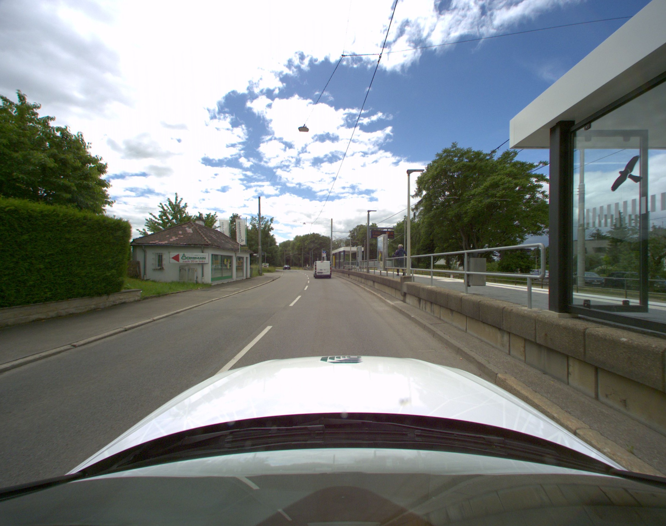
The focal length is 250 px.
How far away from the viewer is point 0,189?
957 cm

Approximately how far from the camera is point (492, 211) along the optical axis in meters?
28.1

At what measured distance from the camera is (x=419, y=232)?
44126mm

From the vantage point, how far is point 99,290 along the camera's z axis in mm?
7932

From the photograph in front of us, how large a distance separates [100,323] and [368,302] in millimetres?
8215

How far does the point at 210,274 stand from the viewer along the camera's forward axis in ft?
53.7

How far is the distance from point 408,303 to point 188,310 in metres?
7.73

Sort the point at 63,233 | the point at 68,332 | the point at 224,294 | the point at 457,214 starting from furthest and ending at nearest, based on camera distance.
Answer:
the point at 457,214, the point at 224,294, the point at 63,233, the point at 68,332

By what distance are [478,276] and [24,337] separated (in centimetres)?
955

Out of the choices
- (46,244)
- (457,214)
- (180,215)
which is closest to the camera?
(46,244)

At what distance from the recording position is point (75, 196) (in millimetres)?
8918

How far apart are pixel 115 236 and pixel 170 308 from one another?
2.94 meters

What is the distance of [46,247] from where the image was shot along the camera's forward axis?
6.42 meters

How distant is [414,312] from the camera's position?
7.14m

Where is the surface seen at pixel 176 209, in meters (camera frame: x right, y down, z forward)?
(-16.96, -5.45, 26.29)

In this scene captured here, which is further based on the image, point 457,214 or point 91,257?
point 457,214

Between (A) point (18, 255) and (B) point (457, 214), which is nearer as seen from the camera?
(A) point (18, 255)

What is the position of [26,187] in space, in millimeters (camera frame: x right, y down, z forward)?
(-12543, -2932, 10028)

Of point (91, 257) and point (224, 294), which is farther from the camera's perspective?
point (224, 294)

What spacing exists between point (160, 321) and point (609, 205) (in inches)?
374

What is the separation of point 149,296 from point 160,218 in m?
17.8

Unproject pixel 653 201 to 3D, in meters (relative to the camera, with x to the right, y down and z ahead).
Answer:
(2.74, -0.51, 2.17)

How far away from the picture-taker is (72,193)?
27.7 feet
